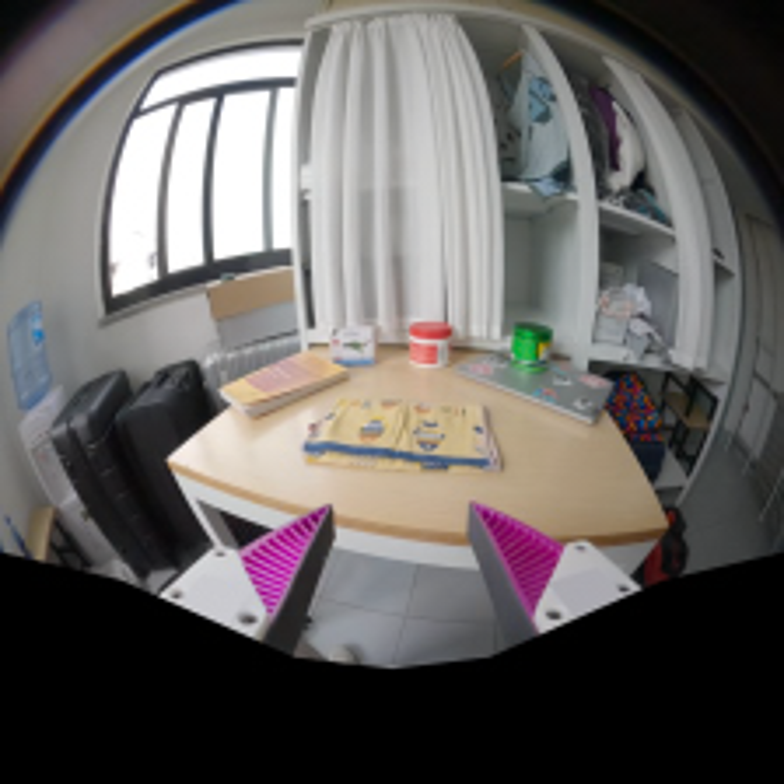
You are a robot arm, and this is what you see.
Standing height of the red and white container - 87 mm
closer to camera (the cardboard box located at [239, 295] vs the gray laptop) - the gray laptop
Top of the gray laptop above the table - 19 mm
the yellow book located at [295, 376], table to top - 29 mm
